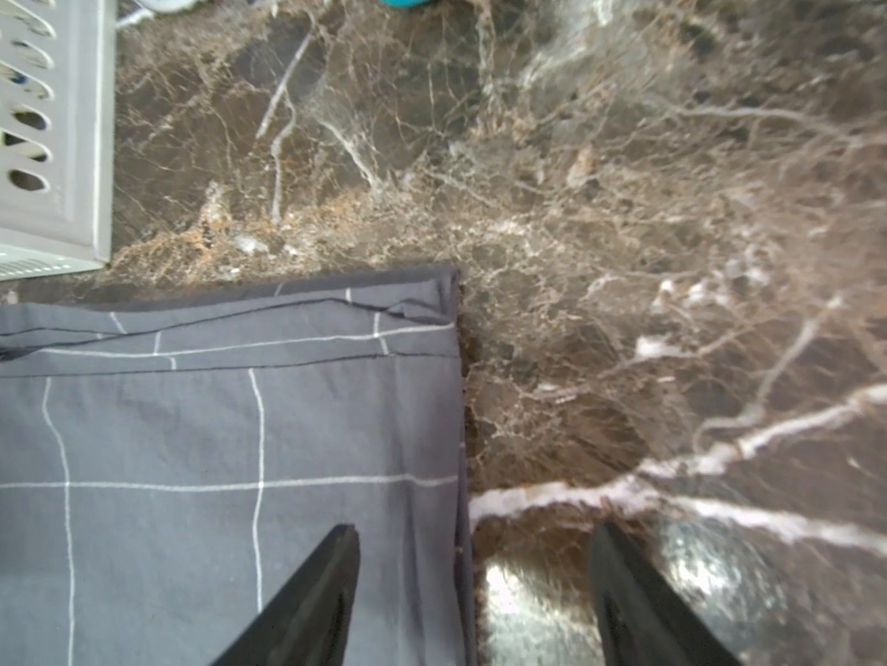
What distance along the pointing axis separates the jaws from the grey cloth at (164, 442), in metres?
0.050 m

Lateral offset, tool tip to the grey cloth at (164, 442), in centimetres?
12.1 cm left

